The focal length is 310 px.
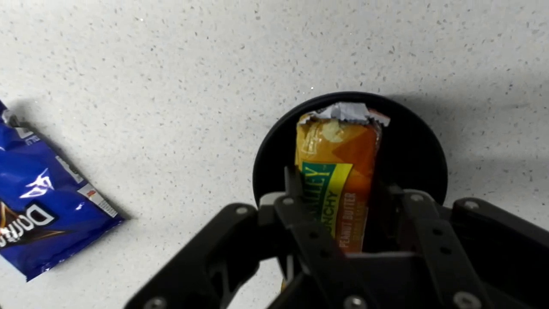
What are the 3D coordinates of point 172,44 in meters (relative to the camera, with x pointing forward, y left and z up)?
(0.242, 0.081, 0.082)

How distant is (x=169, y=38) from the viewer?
241mm

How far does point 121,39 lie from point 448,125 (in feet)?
0.861

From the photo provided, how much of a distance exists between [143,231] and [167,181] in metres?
0.066

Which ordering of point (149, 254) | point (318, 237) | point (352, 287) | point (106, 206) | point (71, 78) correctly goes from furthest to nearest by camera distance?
point (149, 254), point (106, 206), point (71, 78), point (318, 237), point (352, 287)

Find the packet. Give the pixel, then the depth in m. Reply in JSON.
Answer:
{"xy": [336, 141], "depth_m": 0.148}

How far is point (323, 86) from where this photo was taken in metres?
0.240

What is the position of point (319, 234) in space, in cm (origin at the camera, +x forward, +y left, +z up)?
(9.6, -1.3, -2.6)

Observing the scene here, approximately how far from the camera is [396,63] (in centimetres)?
22.9

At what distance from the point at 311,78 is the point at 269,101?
3.7 cm

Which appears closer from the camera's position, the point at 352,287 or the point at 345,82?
the point at 352,287

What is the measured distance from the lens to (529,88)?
0.736ft

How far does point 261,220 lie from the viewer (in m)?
0.122

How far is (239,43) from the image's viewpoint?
23.6 cm

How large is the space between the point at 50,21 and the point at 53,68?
37mm

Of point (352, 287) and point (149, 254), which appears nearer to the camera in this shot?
point (352, 287)

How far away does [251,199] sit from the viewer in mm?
284

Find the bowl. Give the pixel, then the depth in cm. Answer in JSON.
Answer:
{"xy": [418, 150], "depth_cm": 19.3}

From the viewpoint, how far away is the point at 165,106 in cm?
26.1
